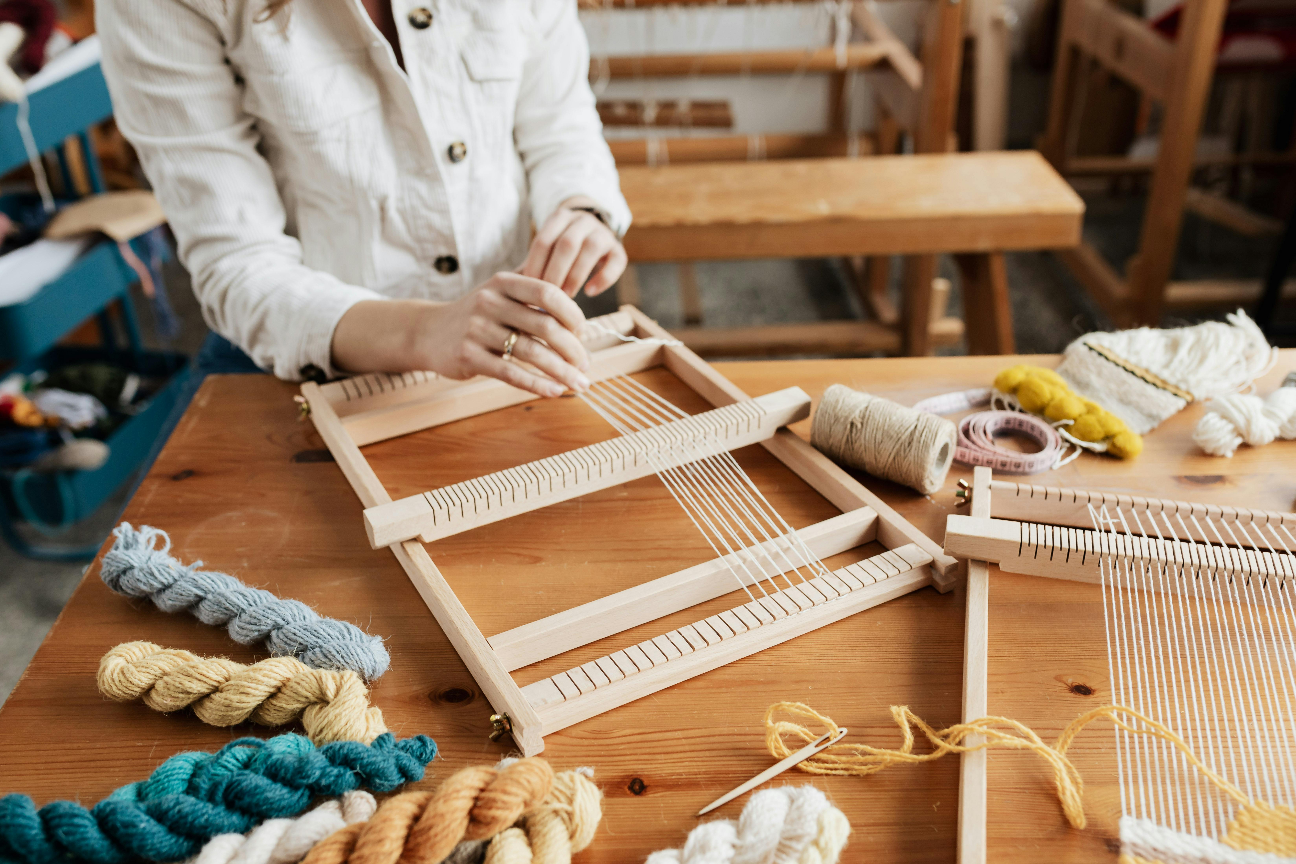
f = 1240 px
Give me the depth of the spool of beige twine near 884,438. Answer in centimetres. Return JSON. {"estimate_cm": 97.8}
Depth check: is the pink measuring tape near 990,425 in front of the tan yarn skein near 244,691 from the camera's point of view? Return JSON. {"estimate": false}
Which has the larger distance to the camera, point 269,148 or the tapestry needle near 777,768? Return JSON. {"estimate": "point 269,148"}
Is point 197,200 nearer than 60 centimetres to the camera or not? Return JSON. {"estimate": false}
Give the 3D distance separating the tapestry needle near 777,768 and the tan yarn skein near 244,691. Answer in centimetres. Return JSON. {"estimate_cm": 34.1}
